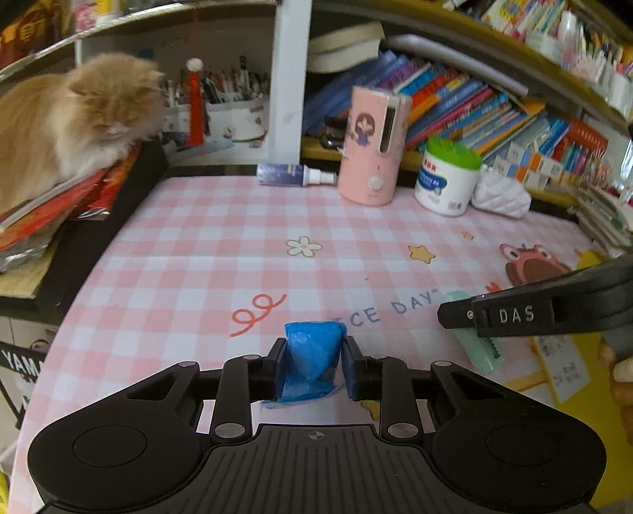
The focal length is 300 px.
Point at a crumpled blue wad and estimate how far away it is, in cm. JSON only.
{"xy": [312, 362], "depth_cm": 13.4}
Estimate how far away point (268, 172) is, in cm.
41.8
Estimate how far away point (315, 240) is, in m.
0.34
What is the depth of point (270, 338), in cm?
23.8
